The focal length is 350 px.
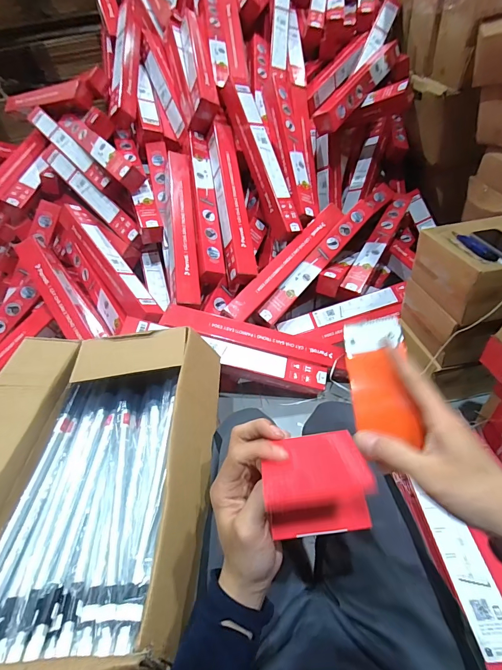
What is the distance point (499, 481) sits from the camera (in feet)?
0.831

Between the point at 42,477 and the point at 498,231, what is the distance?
133.4 centimetres

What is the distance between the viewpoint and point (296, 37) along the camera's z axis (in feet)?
6.207

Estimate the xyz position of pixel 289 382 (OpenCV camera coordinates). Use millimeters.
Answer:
(129, 162, 1191)

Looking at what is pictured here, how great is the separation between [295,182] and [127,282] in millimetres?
795

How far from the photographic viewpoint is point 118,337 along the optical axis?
3.212 feet

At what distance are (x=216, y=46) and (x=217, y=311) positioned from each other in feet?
4.253

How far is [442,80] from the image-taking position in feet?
5.389

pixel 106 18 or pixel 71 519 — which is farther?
pixel 106 18

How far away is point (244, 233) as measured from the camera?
1.346 m

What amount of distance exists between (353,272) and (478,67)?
815 mm

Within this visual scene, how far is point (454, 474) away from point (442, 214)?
6.737 feet

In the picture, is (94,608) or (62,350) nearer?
(94,608)

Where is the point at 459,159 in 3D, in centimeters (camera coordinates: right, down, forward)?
(99.9, -83.8, 168.2)

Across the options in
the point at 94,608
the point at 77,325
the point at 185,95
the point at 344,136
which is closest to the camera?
the point at 94,608

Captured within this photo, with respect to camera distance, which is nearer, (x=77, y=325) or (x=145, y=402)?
(x=145, y=402)

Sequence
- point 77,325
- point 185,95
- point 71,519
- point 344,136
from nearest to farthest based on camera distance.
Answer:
point 71,519 → point 77,325 → point 185,95 → point 344,136

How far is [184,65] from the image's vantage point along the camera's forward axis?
162.7cm

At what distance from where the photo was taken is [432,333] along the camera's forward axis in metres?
1.098

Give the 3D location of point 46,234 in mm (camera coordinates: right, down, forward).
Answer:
(-933, -458, 1602)

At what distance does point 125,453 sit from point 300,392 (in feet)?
2.069

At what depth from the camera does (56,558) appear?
25.37 inches

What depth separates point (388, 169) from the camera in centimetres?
207.3
